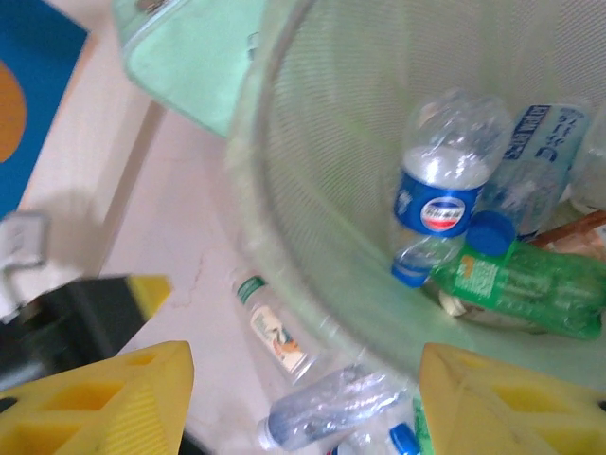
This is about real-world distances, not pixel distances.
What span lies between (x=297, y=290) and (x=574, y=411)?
11.1cm

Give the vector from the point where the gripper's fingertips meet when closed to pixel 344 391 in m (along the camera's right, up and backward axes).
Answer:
(0.042, -0.133, -0.283)

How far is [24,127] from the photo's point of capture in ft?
1.792

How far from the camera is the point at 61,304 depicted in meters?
0.242

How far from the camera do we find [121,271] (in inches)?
24.65

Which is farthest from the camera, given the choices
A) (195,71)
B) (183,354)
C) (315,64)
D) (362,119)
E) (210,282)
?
(210,282)

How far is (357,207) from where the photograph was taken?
28.4 centimetres

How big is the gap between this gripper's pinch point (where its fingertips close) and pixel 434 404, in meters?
0.032

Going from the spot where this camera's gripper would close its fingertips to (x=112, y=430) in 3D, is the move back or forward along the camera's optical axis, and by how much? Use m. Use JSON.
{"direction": "back", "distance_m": 0.037}

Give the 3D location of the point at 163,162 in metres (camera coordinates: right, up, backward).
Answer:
(-0.236, 0.111, -0.635)

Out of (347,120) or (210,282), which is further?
(210,282)

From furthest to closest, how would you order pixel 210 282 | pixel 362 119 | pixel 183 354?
pixel 210 282
pixel 362 119
pixel 183 354

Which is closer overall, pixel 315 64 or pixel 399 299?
pixel 315 64

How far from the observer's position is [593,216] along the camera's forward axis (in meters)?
0.296

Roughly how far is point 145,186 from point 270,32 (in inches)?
20.10

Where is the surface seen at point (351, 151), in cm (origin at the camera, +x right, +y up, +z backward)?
(3.8, 5.7, -27.9)

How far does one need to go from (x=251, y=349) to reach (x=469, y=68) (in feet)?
1.308

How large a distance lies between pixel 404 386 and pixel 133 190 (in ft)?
2.073

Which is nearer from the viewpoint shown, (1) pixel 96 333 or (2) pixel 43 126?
(1) pixel 96 333

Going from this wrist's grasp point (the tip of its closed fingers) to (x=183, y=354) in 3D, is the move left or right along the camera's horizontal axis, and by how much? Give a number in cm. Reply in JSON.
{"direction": "left", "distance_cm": 2.9}

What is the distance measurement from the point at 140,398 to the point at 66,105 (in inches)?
26.12

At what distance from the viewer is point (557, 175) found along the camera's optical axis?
0.892 ft

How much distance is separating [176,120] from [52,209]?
0.253m

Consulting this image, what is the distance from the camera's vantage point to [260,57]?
201 mm

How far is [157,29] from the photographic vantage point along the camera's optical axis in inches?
13.98

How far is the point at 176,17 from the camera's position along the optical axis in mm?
351

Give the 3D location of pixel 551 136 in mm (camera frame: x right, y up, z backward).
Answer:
(196, 71, -288)
